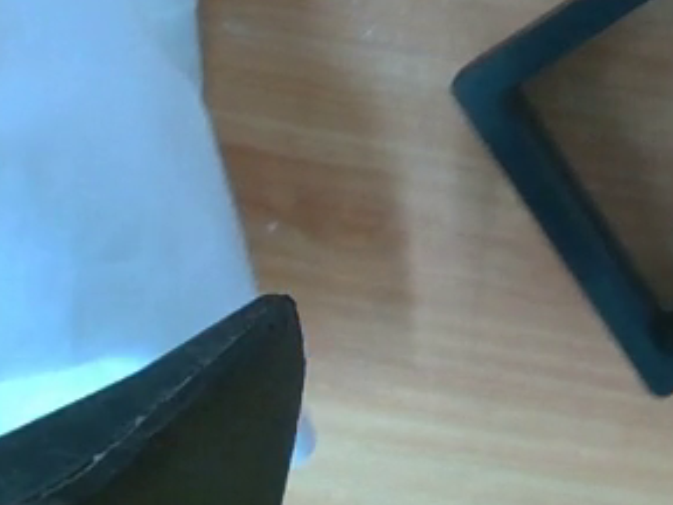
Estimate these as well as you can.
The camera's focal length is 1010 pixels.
[INFO] 3D distance between the spot at x=613, y=305 and the spot at x=99, y=503: 110 millimetres
[INFO] nearer the camera, the spot at x=99, y=503 or the spot at x=171, y=45: The spot at x=99, y=503
[INFO] farthest of the spot at x=253, y=391 and the spot at x=227, y=256: The spot at x=227, y=256
[INFO] closer one (the spot at x=613, y=305, the spot at x=445, y=323): The spot at x=613, y=305
[INFO] measured distance the spot at x=456, y=68 to the spot at x=253, y=391: 86 millimetres
